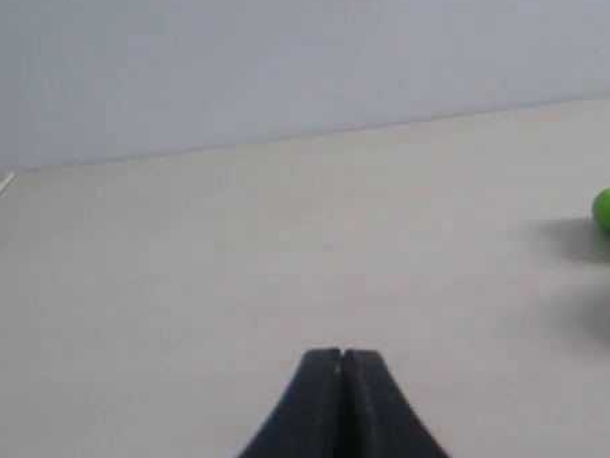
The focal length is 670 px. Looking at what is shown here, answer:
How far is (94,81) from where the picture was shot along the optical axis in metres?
0.674

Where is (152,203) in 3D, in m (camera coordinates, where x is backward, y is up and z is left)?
(-0.615, 0.023, 0.138)

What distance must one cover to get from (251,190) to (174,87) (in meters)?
0.149

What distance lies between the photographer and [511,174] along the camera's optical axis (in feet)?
1.823

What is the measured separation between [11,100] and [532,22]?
20.34 inches

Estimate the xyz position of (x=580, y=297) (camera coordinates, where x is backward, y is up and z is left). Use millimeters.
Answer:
(-414, -43, -174)

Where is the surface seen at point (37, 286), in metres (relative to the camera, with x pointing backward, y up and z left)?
(-0.528, -0.044, 0.204)

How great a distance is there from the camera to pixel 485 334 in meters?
0.401

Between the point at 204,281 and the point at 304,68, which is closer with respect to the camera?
the point at 204,281

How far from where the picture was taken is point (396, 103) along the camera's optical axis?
0.674m

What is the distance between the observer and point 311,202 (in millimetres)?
571

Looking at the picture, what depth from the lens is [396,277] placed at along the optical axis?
461 millimetres

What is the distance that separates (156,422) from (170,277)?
0.475ft

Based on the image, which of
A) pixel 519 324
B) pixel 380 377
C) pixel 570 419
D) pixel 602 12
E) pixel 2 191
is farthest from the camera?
pixel 2 191

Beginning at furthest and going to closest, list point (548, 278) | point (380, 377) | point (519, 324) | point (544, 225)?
1. point (544, 225)
2. point (548, 278)
3. point (519, 324)
4. point (380, 377)

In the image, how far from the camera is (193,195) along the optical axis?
61.5 centimetres

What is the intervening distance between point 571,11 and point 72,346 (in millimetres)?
519

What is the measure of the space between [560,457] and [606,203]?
203 mm

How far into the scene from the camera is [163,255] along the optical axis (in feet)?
1.762

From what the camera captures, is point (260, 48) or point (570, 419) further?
point (260, 48)

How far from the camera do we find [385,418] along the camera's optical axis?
0.090 m

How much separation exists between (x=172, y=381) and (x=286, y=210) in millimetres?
199

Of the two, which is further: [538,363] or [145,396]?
[145,396]
